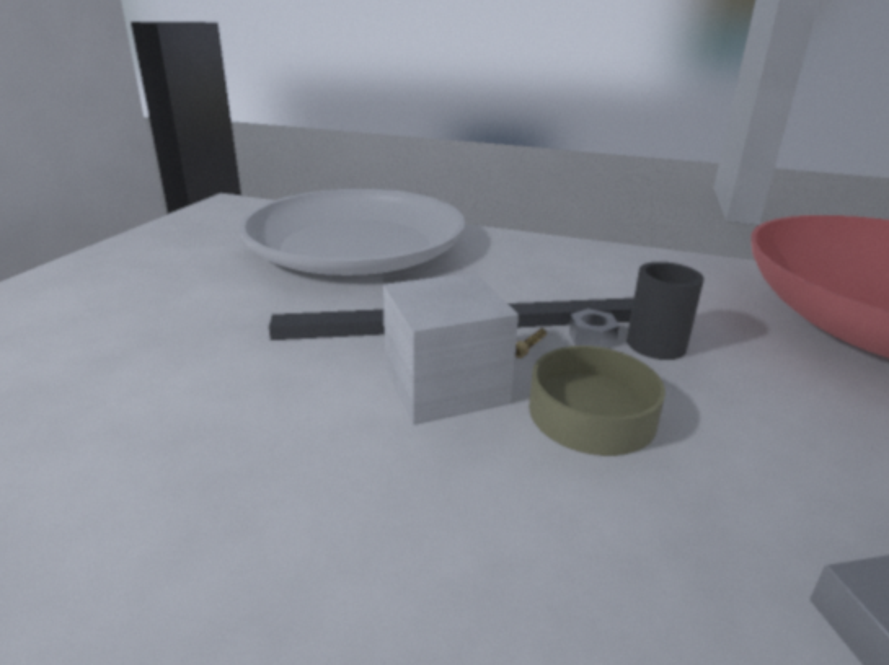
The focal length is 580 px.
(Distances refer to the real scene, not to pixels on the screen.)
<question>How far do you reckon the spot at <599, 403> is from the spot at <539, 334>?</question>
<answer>6.8 centimetres</answer>
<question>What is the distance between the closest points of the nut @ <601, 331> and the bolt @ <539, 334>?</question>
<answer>1.6 centimetres</answer>
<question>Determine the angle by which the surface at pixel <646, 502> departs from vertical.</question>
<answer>90°</answer>
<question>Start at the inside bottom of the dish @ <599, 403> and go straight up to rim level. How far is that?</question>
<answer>1.7 centimetres</answer>
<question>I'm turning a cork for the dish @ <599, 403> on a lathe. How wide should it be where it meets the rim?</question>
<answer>5.9 centimetres</answer>
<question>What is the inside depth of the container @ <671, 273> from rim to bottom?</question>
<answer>4.2 centimetres</answer>
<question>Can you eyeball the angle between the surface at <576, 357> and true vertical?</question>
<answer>0°</answer>
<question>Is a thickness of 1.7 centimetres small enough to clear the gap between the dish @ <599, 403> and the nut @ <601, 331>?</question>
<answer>yes</answer>
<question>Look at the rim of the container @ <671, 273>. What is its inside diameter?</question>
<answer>2.9 centimetres</answer>
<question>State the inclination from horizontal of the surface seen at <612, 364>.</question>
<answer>90°</answer>
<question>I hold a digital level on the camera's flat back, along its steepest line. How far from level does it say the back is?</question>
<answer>60°</answer>
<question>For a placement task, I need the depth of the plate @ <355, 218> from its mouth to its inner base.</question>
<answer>2.2 centimetres</answer>
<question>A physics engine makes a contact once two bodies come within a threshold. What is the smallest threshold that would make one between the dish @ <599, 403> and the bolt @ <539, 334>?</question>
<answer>2.4 centimetres</answer>
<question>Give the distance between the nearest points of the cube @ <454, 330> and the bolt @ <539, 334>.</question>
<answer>2.1 centimetres</answer>
